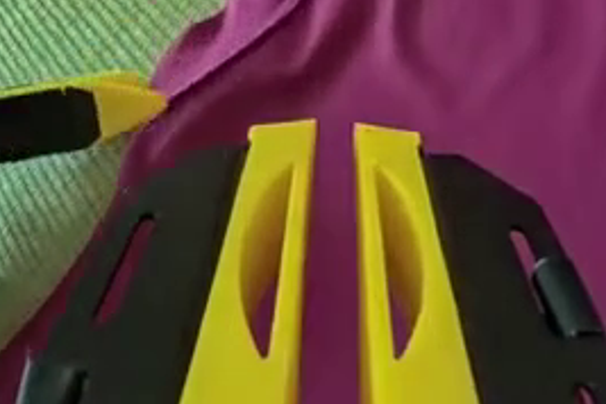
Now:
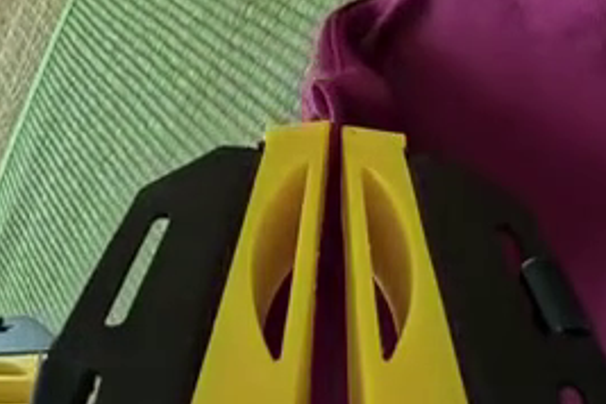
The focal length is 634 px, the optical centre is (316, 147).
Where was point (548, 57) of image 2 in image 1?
out of view
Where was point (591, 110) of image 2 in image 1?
out of view
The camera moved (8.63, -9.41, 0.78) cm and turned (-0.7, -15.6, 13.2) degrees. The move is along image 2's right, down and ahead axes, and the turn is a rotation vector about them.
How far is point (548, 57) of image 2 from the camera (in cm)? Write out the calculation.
Match in image 1: out of view, so can't triangulate
Depth ≈ 16.6 cm
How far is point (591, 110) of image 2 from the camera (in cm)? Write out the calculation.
Match in image 1: out of view, so can't triangulate
Depth ≈ 15.6 cm
